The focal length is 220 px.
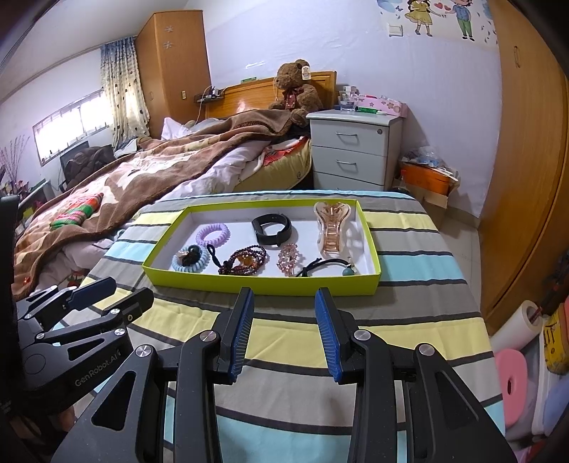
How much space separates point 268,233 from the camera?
0.31 metres

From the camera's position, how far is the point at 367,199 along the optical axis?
0.37 m

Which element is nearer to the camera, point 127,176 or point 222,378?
point 222,378

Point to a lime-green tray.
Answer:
(249, 283)

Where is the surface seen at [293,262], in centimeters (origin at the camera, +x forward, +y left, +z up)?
(26.1, -1.3, -2.8)

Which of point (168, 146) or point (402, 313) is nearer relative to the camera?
point (402, 313)

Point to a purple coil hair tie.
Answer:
(212,234)

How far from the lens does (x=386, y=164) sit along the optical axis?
2.805 ft

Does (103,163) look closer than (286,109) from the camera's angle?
No

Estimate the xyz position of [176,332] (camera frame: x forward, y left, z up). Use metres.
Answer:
(0.197, 0.113, -0.098)

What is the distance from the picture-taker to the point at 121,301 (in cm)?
12.1

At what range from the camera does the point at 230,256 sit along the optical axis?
263 mm

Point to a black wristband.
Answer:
(272, 229)

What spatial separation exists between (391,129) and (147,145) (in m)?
1.95

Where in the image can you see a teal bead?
(348, 271)

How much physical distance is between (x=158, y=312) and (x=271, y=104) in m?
1.30

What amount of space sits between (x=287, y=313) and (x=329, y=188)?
98.5cm

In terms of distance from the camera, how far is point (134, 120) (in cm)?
190.6

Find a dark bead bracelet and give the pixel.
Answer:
(245,261)

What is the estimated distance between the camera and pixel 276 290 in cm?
21.9

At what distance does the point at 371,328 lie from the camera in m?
0.18

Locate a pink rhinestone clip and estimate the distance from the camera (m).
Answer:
(290,257), 0.267 m

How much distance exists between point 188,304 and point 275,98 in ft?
5.43
